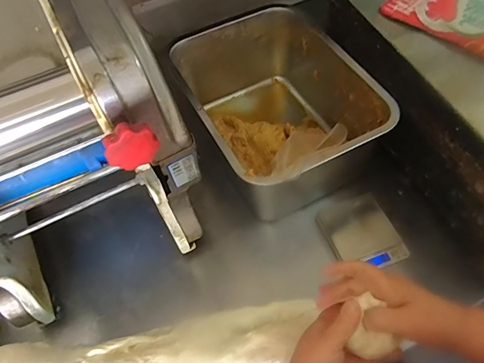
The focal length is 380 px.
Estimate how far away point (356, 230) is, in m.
0.59
